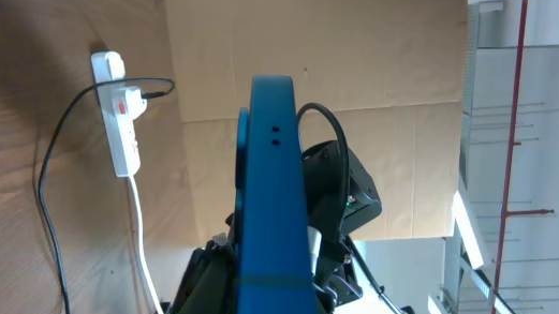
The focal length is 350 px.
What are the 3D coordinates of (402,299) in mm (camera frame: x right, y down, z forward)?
(1332, 1549, 3908)

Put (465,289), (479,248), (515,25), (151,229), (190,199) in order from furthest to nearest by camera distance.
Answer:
(465,289)
(479,248)
(515,25)
(190,199)
(151,229)

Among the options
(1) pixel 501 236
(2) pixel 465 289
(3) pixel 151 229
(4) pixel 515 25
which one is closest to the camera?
(3) pixel 151 229

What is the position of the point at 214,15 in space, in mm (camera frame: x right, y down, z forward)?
(-170, -366, 880)

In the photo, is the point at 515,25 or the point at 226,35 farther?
the point at 515,25

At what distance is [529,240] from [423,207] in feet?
9.783

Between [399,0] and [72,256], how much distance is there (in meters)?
0.862

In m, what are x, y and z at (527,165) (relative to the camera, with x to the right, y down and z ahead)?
(2.112, 0.072, 3.093)

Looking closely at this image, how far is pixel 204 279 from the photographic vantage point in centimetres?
7.4

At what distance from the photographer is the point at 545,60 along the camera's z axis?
2.822 meters

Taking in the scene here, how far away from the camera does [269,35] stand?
88.8 cm

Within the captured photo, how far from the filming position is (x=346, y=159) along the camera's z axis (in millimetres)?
268

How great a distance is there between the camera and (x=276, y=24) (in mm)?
879

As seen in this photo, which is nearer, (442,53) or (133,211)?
(133,211)

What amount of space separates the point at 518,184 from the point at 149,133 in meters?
3.382

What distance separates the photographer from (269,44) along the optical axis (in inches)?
35.25

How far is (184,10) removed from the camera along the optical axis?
2.884 ft

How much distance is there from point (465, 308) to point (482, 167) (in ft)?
5.243

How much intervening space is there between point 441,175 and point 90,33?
91.6 cm

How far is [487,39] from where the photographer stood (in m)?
2.930

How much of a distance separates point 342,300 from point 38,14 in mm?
463

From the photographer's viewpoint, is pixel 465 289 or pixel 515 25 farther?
pixel 465 289

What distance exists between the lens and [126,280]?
23.20 inches
